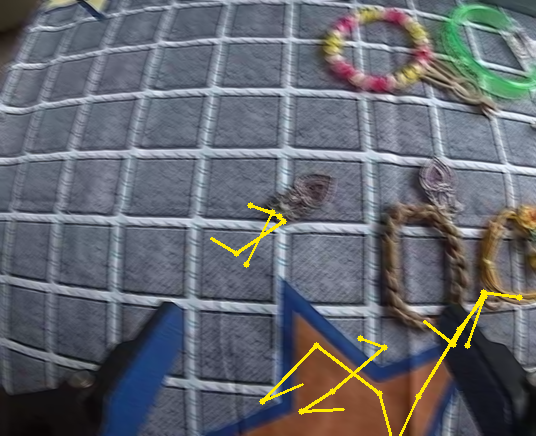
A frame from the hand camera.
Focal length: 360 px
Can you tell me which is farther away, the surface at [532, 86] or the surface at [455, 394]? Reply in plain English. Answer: Between the surface at [455, 394] and the surface at [532, 86], the one that lies farther from the camera is the surface at [532, 86].
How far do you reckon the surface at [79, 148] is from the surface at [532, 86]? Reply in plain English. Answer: The straight-line distance between the surface at [79, 148] and the surface at [532, 86] is 28.9 cm.
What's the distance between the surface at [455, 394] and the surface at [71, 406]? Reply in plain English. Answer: Going straight from the surface at [455, 394] to the surface at [71, 406] covers 16.6 cm.
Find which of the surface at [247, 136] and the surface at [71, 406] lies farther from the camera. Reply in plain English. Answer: Between the surface at [71, 406] and the surface at [247, 136], the one that lies farther from the camera is the surface at [247, 136].
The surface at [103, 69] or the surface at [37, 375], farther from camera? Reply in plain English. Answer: Out of the surface at [103, 69] and the surface at [37, 375], the one further from the camera is the surface at [103, 69].
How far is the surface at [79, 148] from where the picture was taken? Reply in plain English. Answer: From where the picture was taken, the surface at [79, 148] is about 19.2 cm away.
